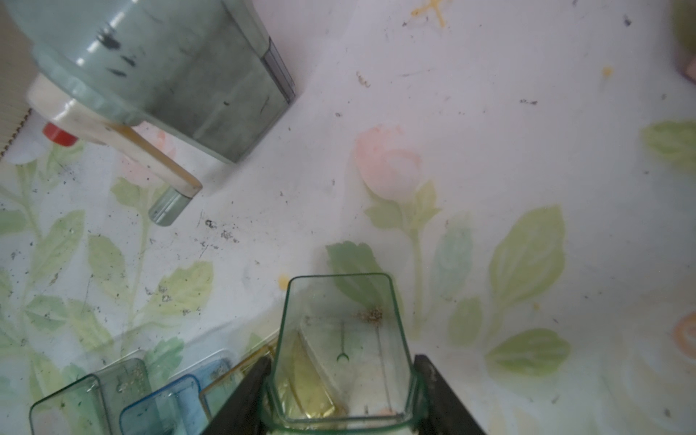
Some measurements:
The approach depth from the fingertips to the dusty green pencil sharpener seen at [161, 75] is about 1.4 inches.
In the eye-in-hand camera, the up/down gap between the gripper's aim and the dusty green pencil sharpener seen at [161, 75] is 3.7 inches up.
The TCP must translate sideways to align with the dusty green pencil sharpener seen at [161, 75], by 2.5 inches left.
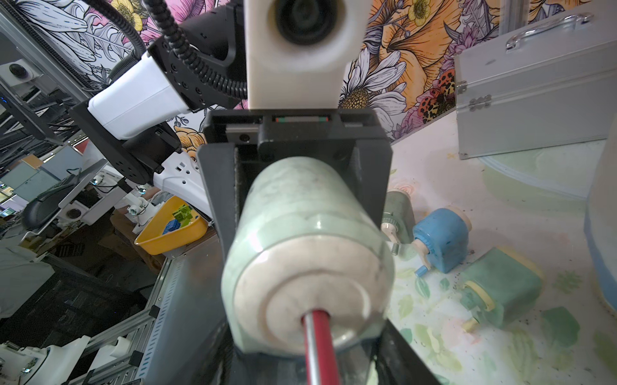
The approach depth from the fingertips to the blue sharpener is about 7.8 inches.
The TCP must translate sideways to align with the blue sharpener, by 7.9 inches right.
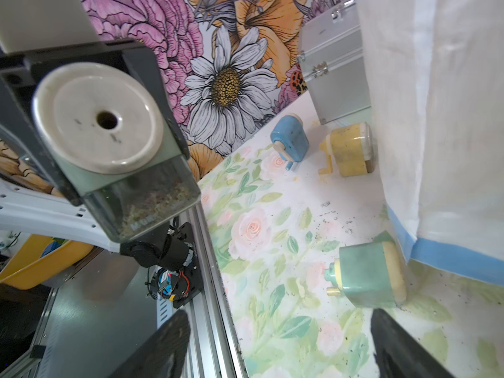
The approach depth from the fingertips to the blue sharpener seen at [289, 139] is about 15.2 inches.
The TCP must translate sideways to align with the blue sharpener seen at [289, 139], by 0.7 inches right.
